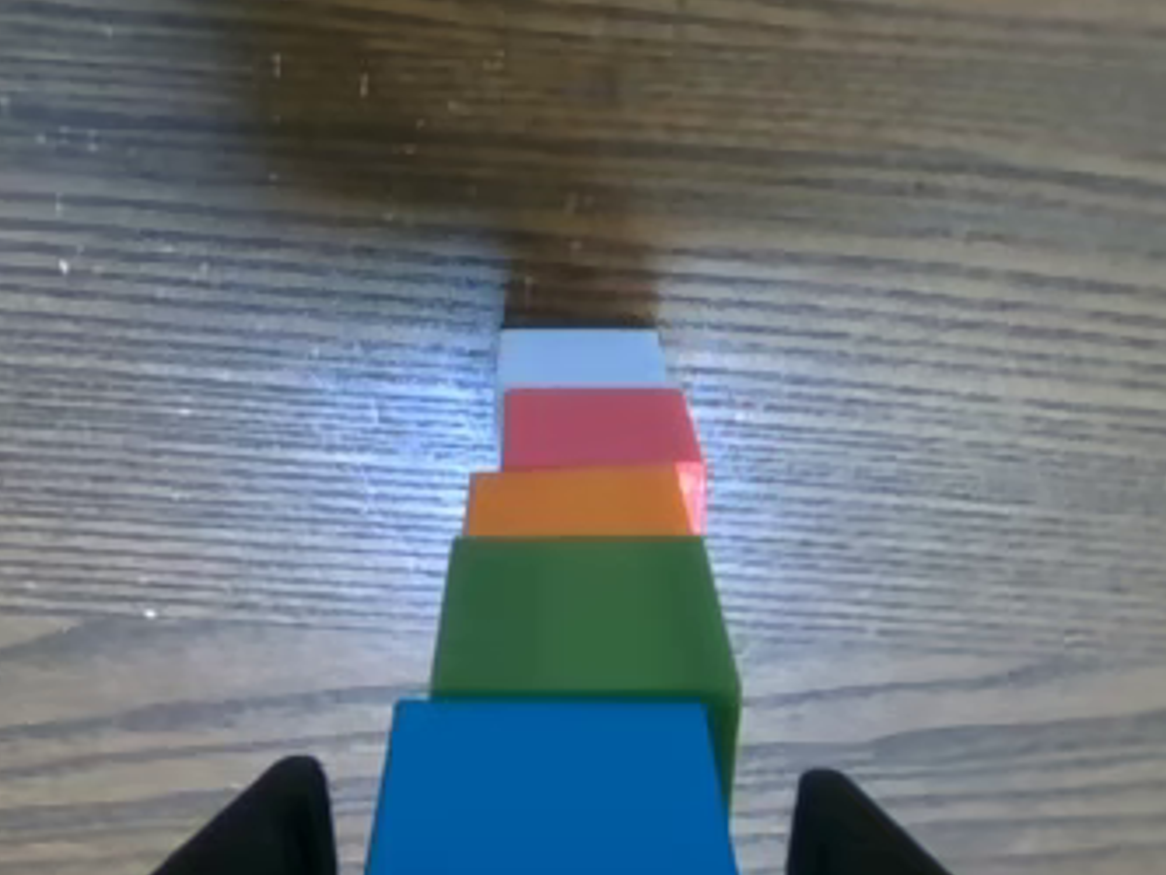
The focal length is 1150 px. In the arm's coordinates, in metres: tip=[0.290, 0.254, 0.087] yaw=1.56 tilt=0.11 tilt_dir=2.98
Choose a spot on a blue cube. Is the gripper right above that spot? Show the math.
Blue cube: at (554, 866)
Going straight down, the gripper lands at: (558, 829)
Error right in the image: about 0.000 m
Error up in the image: about 0.011 m, ignoring height (the point only appears below the landing spot because of the viewpoint)
Image right, in the arm's axes = (cos(yaw), sin(yaw)) = (cos(1.56), sin(1.56)) = (0.011, 1.000)
Image up, in the arm's axes = (-sin(yaw), cos(yaw)) = (-1.000, 0.011)
Move = error right * image right + error up * image up = 0.000 * (0.011, 1.000) + 0.011 * (-1.000, 0.011) = (-0.011, 0.000) m
New position = tip + move = (0.290, 0.254) + (-0.011, 0.000) = (0.279, 0.254) m
Distance to move = sqrt((-0.011)^2 + 0.000^2) = 0.011 m
Lined up (within 0.02 m)? 0.011 < 0.02, so yes
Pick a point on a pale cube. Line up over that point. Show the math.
Pale cube: at (586, 362)
Going straight down, the gripper lands at: (558, 829)
Error right in the image: about 0.005 m
Error up in the image: about 0.017 m
Image right, in the arm's axes = (cos(yaw), sin(yaw)) = (cos(1.56), sin(1.56)) = (0.011, 1.000)
Image up, in the arm's axes = (-sin(yaw), cos(yaw)) = (-1.000, 0.011)
Move = error right * image right + error up * image up = 0.005 * (0.011, 1.000) + 0.017 * (-1.000, 0.011) = (-0.017, 0.005) m
New position = tip + move = (0.290, 0.254) + (-0.017, 0.005) = (0.273, 0.259) m
Distance to move = sqrt((-0.017)^2 + 0.005^2) = 0.018 m
Lined up already (within 0.02 m)? 0.018 < 0.02, so yes
